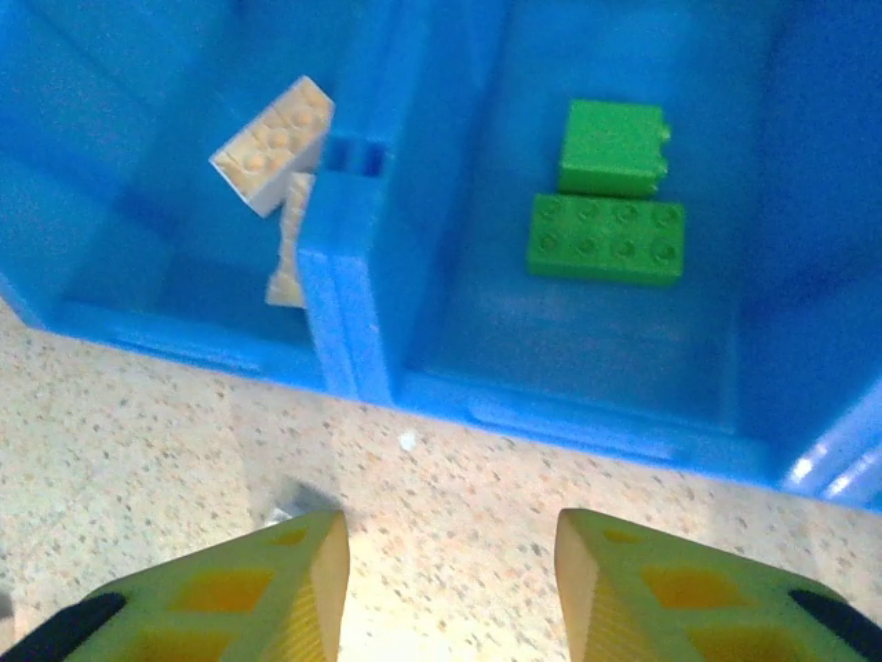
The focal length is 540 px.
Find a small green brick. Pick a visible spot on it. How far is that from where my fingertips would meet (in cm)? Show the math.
Where the fingertips would meet: at (451, 537), depth ≈ 9.3 cm
Small green brick: at (583, 237), depth ≈ 22.8 cm
Forward = object depth - fingertip depth = 22.8 - 9.3 = 13.5 cm
Right of the fingertips ≈ 5.8 cm
Down from the fingertips ≈ -7.6 cm
Total distance = √(forward² + right² + down²) = √(13.5² + 5.8² + (-7.6)²) = 16.5 cm
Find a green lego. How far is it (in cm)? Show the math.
Position in the image: (613, 141)
Opposite edges: (563, 145), (660, 153)
Size in the image = √((660 - 563)² + (153 - 145)²) = 97 px
Actual size ≈ 3.9 cm
Distance from the camera = focal length × actual size / size in the image = 540 × 3.9 / 97 = 21.7 cm
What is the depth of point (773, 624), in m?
0.057
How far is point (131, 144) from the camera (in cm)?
25.5
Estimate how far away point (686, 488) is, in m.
0.225
